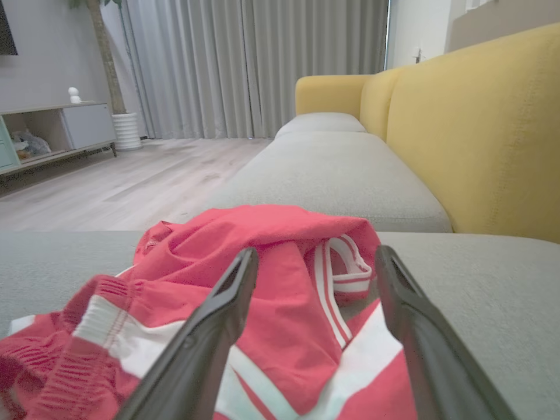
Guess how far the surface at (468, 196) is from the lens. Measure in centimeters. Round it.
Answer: 55 cm
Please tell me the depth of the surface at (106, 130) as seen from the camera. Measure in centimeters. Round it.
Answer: 279 cm
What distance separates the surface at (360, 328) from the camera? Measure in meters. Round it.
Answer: 0.19 m
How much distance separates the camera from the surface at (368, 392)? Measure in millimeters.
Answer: 138 mm
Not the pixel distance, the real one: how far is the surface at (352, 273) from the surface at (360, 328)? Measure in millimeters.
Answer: 49 mm
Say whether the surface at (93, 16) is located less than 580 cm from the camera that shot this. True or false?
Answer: True
